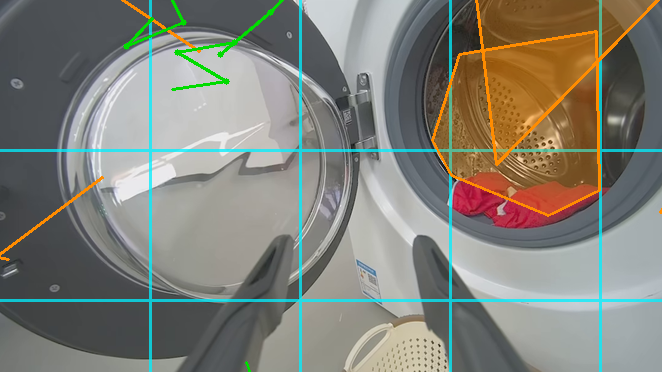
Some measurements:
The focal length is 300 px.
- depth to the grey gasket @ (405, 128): 492 millimeters
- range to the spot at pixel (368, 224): 606 millimeters
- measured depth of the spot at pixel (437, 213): 478 millimeters
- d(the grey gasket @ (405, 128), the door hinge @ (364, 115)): 72 millimeters
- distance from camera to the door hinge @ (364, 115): 512 millimeters
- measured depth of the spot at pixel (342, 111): 493 millimeters
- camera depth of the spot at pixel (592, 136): 579 millimeters
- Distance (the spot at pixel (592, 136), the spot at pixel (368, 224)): 478 millimeters
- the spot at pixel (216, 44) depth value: 375 millimeters
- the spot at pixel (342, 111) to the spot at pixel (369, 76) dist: 67 millimeters
